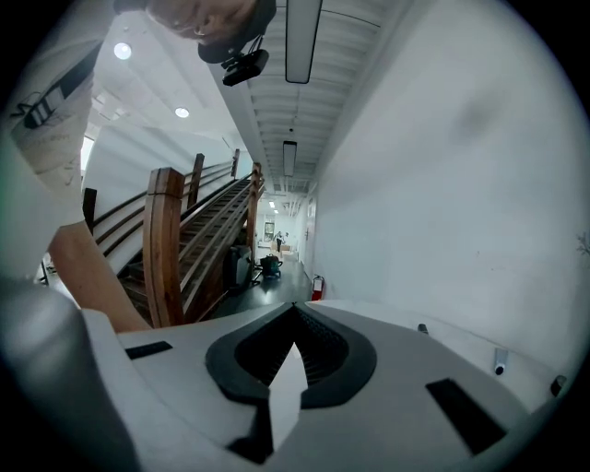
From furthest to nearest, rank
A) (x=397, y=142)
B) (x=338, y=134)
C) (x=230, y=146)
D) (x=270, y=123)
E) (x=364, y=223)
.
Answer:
(x=230, y=146) > (x=270, y=123) > (x=338, y=134) > (x=364, y=223) > (x=397, y=142)

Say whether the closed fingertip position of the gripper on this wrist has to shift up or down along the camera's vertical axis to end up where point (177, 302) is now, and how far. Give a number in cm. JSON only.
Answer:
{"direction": "down", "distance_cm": 36.7}

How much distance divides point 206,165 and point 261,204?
1.954 m

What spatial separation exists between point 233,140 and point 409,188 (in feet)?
16.205

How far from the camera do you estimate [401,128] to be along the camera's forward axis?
50.9 cm

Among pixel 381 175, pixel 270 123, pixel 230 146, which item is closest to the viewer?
pixel 381 175

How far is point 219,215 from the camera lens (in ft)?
4.452

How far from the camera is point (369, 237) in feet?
2.874

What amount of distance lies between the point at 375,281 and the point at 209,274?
1.573 m

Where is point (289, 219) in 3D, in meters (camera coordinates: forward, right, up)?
(4.531, -0.174, 0.497)

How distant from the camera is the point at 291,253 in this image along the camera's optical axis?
14.895 feet

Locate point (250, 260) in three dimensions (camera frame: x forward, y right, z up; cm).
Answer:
(226.5, -74.3, -43.1)

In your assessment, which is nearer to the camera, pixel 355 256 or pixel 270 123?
pixel 355 256

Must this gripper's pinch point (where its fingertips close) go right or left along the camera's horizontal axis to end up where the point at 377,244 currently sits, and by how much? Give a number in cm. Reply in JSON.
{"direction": "right", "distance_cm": 51.7}

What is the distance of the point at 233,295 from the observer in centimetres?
187.8

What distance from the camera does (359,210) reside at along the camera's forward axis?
1.041 m

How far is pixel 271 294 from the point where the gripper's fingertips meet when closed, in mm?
2247

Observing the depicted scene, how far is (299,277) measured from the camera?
315.4 cm

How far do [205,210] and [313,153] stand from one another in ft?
7.495

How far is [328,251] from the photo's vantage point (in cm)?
178.6

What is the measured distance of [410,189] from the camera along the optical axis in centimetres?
51.6

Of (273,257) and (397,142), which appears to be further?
(273,257)

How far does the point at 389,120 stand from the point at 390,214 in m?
0.574

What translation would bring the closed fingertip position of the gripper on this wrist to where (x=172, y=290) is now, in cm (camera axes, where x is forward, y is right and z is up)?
(52.5, -71.0, -27.8)

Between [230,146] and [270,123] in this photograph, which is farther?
[230,146]

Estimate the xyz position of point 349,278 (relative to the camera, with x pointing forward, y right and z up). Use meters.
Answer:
(1.108, 0.474, -0.375)

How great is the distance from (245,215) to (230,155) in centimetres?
303.1
